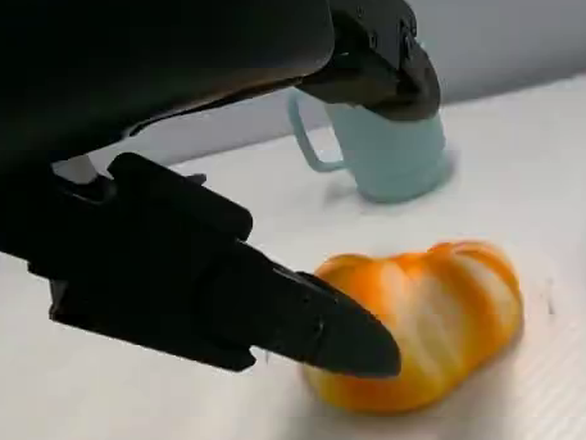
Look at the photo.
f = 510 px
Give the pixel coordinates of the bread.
<437, 313>
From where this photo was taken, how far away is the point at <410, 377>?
17.9 cm.
